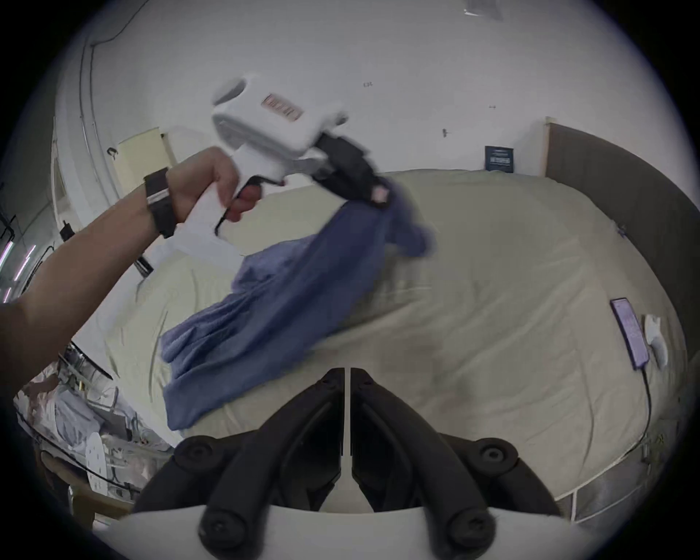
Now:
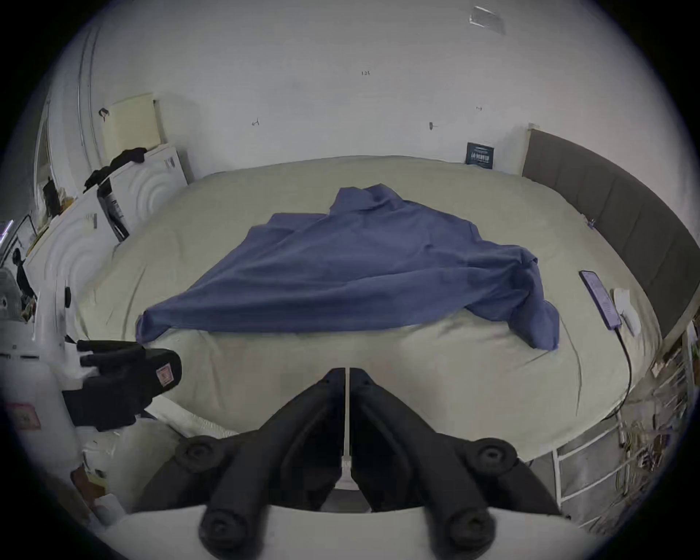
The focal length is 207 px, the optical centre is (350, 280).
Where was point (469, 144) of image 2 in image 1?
[487, 148]
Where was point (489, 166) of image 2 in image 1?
[510, 170]
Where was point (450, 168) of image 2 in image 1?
[468, 180]
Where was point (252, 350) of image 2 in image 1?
[262, 419]
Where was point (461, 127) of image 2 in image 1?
[476, 130]
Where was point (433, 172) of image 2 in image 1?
[450, 188]
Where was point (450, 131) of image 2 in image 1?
[464, 136]
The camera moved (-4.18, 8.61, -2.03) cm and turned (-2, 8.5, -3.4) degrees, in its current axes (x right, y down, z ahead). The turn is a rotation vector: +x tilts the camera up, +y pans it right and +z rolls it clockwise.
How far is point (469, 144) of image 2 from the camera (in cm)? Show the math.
In image 1: (487, 148)
Lens distortion: too large to triangulate
Depth ≈ 86.1 cm
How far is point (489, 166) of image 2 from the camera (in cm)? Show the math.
In image 1: (510, 170)
Lens distortion: too large to triangulate
Depth ≈ 91.2 cm
